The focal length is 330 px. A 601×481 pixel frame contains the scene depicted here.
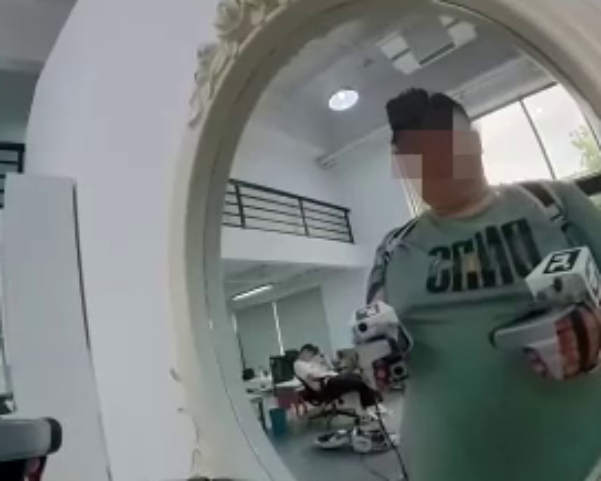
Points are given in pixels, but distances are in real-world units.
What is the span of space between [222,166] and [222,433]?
0.37 metres

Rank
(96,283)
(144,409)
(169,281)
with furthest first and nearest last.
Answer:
1. (96,283)
2. (144,409)
3. (169,281)

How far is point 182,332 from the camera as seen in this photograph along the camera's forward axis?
17.26 inches

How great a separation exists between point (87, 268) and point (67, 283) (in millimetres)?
112

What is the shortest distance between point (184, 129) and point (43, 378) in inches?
35.73

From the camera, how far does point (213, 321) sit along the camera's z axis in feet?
1.48

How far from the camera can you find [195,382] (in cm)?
41.4

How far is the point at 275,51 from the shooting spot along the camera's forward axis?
40.3cm

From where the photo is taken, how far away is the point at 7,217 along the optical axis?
0.87 meters

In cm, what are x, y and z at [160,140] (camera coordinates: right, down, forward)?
(-23.0, -18.2, 54.6)

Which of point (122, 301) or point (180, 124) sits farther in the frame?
point (122, 301)

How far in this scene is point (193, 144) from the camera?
44.9 cm

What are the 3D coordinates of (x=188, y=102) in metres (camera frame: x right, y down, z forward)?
(-0.152, -0.208, 0.471)

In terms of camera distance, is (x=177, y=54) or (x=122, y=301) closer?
(x=177, y=54)

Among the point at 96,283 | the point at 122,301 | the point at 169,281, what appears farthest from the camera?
the point at 96,283

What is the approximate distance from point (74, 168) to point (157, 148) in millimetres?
833

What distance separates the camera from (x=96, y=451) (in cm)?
80.5

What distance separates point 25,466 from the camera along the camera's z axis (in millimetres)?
140

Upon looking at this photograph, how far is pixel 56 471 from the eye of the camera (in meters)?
0.68

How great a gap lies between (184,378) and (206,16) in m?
0.53

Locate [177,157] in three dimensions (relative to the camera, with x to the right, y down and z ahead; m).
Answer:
(-0.172, -0.127, 0.472)

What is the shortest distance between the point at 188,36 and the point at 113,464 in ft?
3.76
